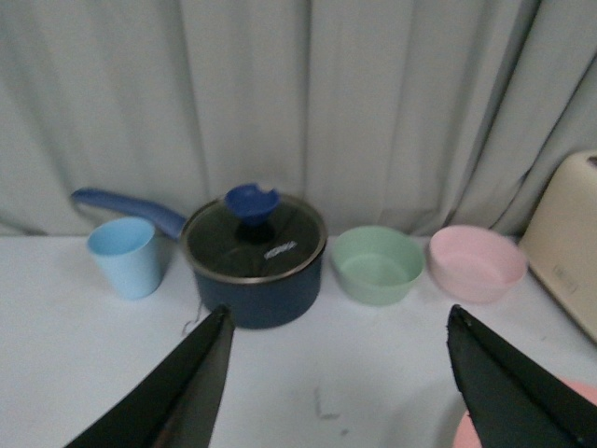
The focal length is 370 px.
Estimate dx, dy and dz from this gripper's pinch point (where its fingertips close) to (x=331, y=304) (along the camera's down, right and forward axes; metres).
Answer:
(0.077, 0.035, 0.383)

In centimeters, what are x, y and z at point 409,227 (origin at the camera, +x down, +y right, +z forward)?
(-0.3, 16.6, 55.1)

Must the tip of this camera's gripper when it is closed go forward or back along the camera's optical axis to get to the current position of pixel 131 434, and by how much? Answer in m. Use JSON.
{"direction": "back", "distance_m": 0.042}

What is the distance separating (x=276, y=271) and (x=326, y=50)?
0.23 meters

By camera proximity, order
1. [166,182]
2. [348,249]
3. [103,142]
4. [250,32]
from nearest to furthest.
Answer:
[250,32], [103,142], [166,182], [348,249]

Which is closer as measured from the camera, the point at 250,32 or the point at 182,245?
the point at 250,32

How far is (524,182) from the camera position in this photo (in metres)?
0.49

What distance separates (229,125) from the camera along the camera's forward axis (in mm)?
435

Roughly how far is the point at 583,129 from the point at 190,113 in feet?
1.52

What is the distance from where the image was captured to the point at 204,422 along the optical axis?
3.24 inches

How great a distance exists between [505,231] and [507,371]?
21.40 inches

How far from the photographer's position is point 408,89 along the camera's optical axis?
416 millimetres

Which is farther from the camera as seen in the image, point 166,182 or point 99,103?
point 166,182

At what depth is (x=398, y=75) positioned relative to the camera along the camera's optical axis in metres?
0.39

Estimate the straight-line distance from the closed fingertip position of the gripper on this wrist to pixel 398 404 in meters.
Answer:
0.33

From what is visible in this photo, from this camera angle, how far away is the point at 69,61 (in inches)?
15.02

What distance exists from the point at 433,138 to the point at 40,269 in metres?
0.56

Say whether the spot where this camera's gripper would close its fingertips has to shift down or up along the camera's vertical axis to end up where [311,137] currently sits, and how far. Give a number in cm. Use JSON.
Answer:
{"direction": "up", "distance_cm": 13.0}

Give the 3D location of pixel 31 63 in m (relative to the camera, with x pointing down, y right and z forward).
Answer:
(-0.178, -0.287, 0.397)

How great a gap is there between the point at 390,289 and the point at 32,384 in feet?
1.33

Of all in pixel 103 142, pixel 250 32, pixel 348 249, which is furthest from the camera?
pixel 348 249

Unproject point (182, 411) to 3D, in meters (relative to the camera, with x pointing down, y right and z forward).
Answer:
(0.034, -0.021, 0.069)

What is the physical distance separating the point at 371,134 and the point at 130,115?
0.28m

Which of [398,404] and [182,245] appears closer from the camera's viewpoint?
[398,404]

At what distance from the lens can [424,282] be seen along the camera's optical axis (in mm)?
524

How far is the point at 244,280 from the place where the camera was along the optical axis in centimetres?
38.2

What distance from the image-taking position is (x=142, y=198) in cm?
50.9
